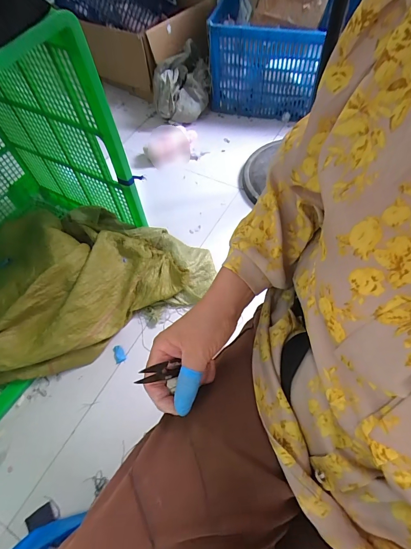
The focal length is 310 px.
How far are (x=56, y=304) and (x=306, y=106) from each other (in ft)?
4.368

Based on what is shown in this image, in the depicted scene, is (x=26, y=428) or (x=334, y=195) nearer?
(x=334, y=195)

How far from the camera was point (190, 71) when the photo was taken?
4.636 feet

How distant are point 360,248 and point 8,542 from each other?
3.148 feet

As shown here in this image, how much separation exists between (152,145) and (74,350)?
0.908m

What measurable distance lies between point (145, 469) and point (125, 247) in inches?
30.57

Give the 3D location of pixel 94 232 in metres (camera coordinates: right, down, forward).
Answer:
(-0.361, -0.136, 1.013)

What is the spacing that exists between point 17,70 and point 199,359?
853 mm

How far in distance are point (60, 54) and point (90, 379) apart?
78.2 cm

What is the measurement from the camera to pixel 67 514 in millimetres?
723

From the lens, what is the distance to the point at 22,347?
0.844 meters

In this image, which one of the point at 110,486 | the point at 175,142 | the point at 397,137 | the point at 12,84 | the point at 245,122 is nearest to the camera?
the point at 397,137

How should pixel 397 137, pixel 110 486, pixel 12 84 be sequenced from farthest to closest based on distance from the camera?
pixel 12 84
pixel 110 486
pixel 397 137

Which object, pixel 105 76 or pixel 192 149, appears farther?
pixel 105 76

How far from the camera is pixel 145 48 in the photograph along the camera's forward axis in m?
1.454

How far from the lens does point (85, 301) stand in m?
0.875

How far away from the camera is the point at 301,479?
28.6 centimetres

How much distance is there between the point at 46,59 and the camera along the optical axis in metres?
0.656

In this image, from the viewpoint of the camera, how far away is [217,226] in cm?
116.4

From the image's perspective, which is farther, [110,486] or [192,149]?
[192,149]

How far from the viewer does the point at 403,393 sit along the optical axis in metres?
0.193

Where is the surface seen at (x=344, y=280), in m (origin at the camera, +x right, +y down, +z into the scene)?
(0.099, 0.004, 0.222)

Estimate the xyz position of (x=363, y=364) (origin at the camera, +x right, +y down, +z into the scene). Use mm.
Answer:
(107, 61, 212)
